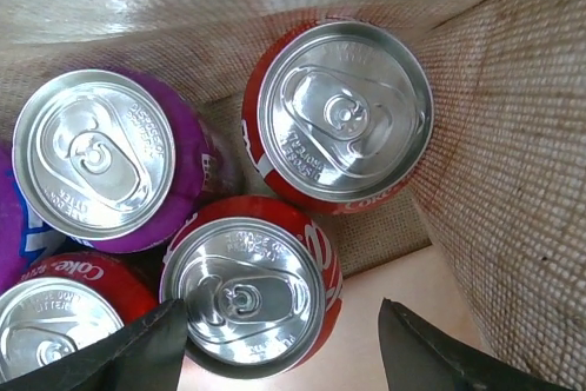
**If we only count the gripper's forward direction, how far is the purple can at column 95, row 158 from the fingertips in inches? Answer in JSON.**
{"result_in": 1.4}

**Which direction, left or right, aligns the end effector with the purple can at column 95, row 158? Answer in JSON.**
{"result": "left"}

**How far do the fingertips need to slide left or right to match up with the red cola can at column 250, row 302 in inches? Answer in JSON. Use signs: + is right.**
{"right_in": -0.4}

